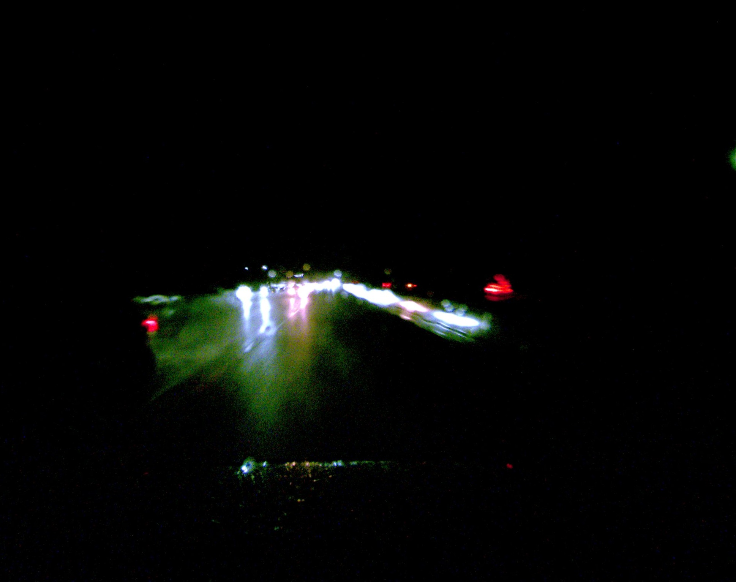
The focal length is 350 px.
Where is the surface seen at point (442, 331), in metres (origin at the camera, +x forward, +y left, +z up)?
(9.47, -1.96, -1.07)

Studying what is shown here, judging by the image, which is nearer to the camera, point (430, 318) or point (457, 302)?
point (430, 318)

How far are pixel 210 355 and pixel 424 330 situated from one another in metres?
6.32

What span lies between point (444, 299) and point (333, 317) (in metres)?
5.26

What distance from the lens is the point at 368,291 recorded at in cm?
2738

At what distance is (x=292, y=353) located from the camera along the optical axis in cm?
802

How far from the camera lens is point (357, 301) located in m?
26.7

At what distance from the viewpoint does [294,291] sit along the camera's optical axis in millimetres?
36191

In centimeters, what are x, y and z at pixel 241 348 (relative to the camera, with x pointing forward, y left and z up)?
(868, 326, -149)

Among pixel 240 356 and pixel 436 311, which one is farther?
pixel 436 311

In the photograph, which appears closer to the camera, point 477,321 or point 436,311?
point 477,321

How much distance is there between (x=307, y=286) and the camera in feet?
124

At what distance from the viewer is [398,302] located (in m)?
15.6

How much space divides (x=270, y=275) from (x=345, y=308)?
18976 millimetres

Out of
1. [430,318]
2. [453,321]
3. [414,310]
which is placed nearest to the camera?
[453,321]

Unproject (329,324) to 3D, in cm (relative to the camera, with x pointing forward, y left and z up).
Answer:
(1324, 147, -128)

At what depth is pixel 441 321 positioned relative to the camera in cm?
971

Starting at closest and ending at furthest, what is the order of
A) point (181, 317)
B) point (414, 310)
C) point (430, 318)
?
1. point (430, 318)
2. point (414, 310)
3. point (181, 317)

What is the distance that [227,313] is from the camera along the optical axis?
62.0 ft

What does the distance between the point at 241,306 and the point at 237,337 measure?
49.1 ft

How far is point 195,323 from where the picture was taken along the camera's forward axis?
14.4m

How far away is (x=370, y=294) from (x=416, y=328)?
14.5 m

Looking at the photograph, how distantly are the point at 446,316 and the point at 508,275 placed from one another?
72.1 m
